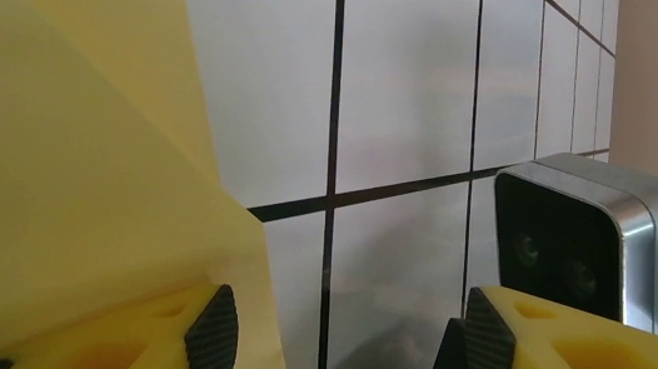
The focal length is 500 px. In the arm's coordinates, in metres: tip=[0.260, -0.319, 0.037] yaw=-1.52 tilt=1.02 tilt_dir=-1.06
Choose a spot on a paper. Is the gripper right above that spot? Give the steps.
Paper: at (88, 205)
Going straight down, the gripper lands at: (261, 281)
Offset right in the image ≈ -0.038 m
Offset up in the image ≈ 0.024 m
Image right, in the arm's axes = (cos(yaw), sin(yaw)) = (cos(-1.52), sin(-1.52)) = (0.051, -0.999)
Image up, in the arm's axes = (-sin(yaw), cos(yaw)) = (0.999, 0.051)
Move = offset right · image right + offset up · image up = -0.038 · (0.051, -0.999) + 0.024 · (0.999, 0.051) = (0.022, 0.039) m
New position = tip + move = (0.260, -0.319) + (0.022, 0.039) = (0.282, -0.280) m
Length of the move = √(0.022² + 0.039²) = 0.045 m
Lined up (within 0.02 m)? 0.045 ≥ 0.02, so no
